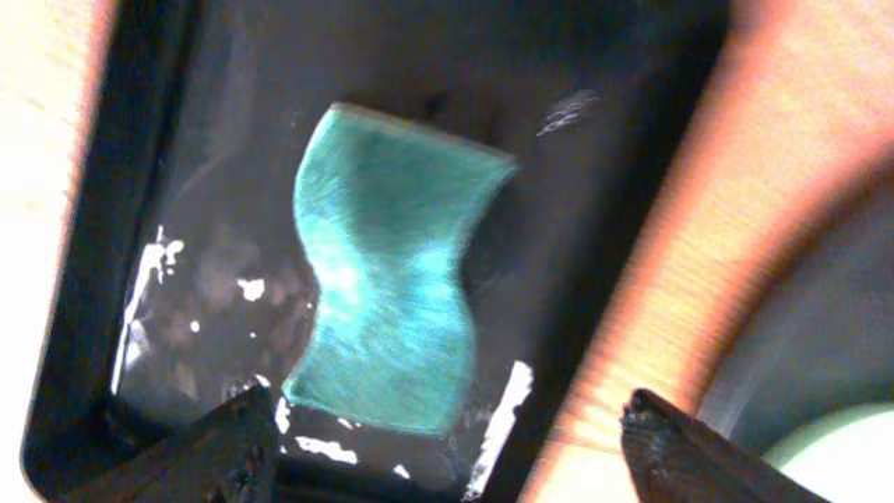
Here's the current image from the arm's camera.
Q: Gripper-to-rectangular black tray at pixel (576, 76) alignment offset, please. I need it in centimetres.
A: 5.0 cm to the right and 5.6 cm up.
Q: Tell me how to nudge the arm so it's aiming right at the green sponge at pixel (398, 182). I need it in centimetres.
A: Move 1.7 cm to the left and 2.4 cm up to align with the green sponge at pixel (398, 182).
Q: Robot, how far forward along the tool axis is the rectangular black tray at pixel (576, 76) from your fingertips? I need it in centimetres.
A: 12.1 cm or so.
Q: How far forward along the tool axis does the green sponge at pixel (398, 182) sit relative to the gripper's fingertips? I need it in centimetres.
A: Roughly 8.3 cm ahead of the tips.
